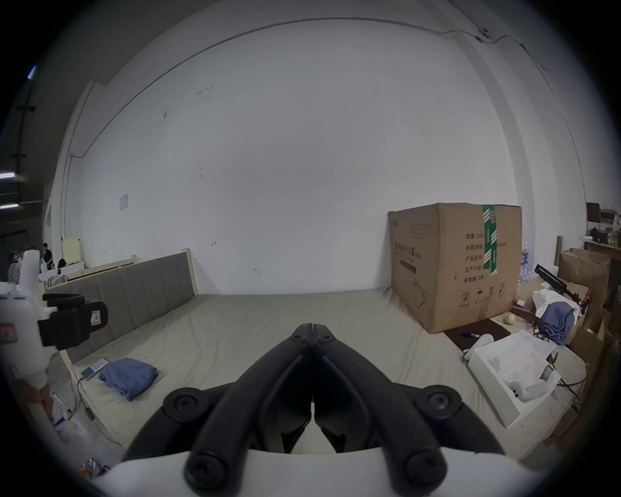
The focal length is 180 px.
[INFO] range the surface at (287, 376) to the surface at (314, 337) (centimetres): 2.8
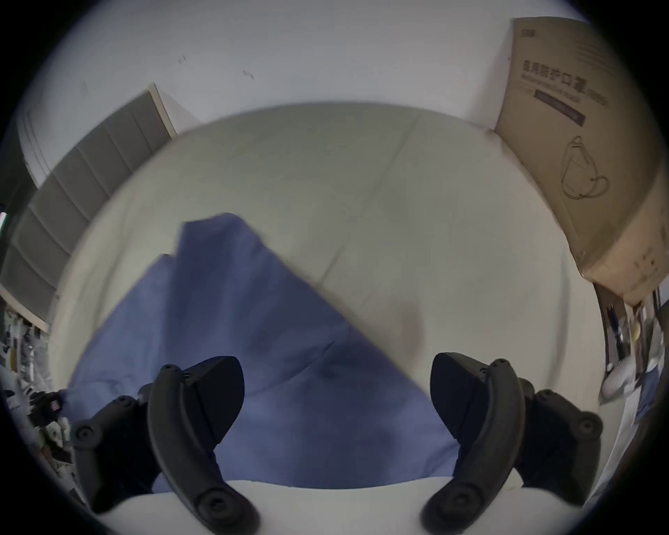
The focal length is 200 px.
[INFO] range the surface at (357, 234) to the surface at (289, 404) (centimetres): 16.7
